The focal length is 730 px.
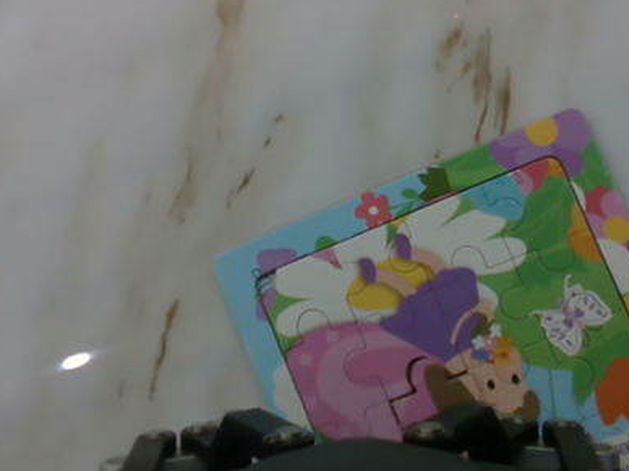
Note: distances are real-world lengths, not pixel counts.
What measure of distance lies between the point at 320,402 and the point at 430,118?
0.113 metres

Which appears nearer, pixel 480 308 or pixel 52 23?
pixel 480 308

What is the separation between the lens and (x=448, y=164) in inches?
10.44

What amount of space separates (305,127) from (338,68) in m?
0.025

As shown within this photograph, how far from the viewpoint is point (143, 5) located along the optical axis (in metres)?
0.288

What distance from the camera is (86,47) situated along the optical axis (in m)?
0.291

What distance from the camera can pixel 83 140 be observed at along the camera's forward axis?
29.2 centimetres

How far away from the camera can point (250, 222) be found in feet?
0.923

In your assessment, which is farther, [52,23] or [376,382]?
[52,23]

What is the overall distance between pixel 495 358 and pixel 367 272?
5.6cm

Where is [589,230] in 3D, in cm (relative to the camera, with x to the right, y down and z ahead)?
(9.8, -0.2, 25.6)

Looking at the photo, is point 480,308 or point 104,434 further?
point 104,434

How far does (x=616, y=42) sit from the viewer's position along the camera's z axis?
25.9 centimetres

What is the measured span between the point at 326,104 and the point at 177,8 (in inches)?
2.72

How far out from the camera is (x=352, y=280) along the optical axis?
0.888ft

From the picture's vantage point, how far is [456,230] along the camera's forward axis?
0.264 meters

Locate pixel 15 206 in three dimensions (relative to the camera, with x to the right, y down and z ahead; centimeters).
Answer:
(-11.6, -1.2, 29.6)

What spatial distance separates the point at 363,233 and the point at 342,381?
0.180ft

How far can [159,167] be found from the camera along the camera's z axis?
0.941 ft

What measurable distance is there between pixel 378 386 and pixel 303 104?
0.109m

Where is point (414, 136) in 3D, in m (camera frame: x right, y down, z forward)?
(0.037, -0.037, 0.271)
